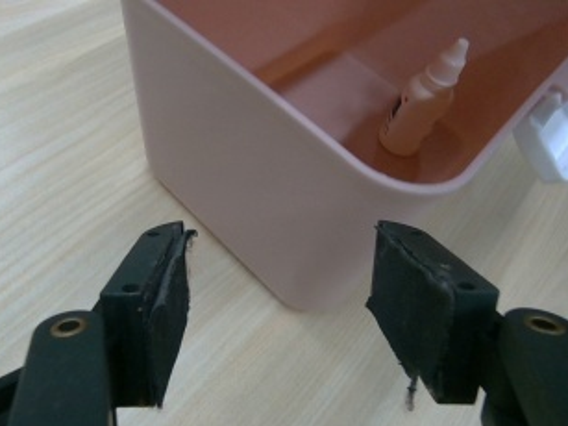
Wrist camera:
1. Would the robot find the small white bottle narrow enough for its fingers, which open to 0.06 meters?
Yes.
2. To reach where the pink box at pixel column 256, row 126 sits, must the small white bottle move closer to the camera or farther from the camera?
Closer.
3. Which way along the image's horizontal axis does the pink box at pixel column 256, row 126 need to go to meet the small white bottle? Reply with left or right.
Right.
